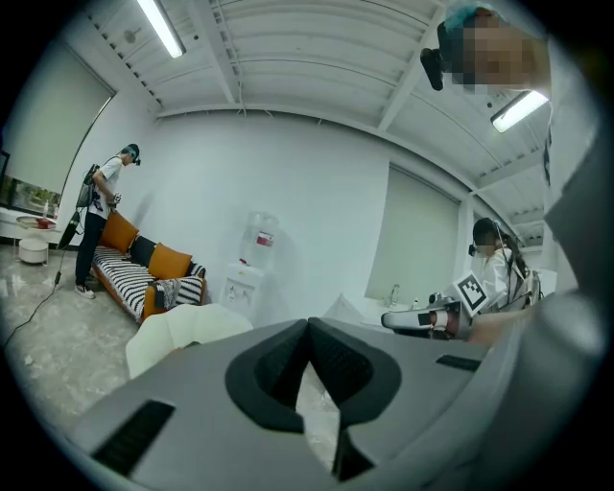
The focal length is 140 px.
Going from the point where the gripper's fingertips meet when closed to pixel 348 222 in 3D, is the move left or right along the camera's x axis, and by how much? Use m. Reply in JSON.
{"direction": "right", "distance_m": 0.421}

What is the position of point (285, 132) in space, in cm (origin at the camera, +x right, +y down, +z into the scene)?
(-23.7, -133.4, 146.9)

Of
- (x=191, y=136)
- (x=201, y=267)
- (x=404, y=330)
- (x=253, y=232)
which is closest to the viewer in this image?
(x=404, y=330)

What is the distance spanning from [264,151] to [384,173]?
140.4 centimetres

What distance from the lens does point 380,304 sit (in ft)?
4.103

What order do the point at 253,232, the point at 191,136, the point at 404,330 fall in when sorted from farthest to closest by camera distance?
the point at 191,136 → the point at 253,232 → the point at 404,330

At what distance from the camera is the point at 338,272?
1329mm

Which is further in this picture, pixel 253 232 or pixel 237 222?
pixel 237 222

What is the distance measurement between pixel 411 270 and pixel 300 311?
1.324m

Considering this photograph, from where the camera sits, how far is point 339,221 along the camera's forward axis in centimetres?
137.5

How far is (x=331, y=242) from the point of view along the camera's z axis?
1.353m

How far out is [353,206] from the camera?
54.88 inches

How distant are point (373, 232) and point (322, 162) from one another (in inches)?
36.26

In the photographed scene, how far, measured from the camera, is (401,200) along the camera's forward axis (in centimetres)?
152.5

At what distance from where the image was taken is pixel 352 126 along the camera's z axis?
4.500ft

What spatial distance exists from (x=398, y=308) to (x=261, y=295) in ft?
4.454

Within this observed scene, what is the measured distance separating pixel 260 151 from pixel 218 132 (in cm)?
77.7

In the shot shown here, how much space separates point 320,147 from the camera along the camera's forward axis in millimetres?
1453

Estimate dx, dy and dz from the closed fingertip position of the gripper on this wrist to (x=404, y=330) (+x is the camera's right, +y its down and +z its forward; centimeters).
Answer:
(14.1, 7.7, 6.2)

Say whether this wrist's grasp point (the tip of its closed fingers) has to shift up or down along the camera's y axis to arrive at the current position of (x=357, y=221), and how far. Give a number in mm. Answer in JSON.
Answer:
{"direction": "up", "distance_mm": 281}

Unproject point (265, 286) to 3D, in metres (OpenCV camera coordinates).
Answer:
(-0.374, 0.400, 1.292)

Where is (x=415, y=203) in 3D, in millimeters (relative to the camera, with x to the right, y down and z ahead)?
(1415, -512, 1542)

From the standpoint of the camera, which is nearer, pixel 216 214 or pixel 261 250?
pixel 261 250

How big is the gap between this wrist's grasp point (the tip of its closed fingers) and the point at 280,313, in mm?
1340

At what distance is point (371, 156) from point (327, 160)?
0.557 m

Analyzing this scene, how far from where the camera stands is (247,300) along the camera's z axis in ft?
3.319
